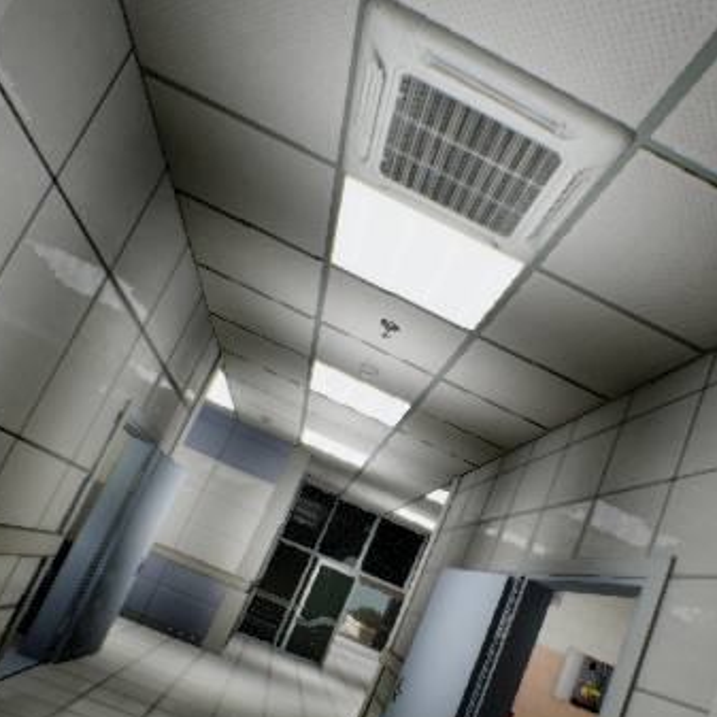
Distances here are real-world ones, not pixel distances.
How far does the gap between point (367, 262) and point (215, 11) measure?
1.55 meters

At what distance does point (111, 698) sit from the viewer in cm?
539

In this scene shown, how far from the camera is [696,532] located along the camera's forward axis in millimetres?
2637

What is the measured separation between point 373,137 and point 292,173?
746 millimetres

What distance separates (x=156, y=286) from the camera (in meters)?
4.77

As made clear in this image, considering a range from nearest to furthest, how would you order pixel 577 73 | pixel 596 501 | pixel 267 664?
pixel 577 73 → pixel 596 501 → pixel 267 664

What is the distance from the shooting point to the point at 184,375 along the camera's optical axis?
638 centimetres

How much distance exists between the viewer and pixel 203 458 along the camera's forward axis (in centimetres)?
1037

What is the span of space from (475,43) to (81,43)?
60.4 inches

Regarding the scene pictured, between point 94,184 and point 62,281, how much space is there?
18.9 inches

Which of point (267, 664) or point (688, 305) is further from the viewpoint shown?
point (267, 664)

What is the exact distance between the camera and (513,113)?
2.49 m

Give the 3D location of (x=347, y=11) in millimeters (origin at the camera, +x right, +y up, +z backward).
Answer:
(-20, 1132, -2538)

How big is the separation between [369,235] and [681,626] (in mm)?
2464

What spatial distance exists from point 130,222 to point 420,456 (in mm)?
4649

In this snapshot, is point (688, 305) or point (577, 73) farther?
point (688, 305)

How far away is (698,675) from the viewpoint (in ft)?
7.13

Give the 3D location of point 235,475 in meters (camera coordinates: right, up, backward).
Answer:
(-1.84, -1.84, -10.34)

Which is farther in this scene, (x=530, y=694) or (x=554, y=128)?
(x=530, y=694)

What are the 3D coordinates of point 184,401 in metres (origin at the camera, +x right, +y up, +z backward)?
(-1.66, -0.47, -6.76)

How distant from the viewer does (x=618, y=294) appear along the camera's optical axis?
3.23 meters

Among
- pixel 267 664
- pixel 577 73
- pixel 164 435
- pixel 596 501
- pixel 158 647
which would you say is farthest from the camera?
pixel 267 664

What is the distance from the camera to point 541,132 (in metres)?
2.51
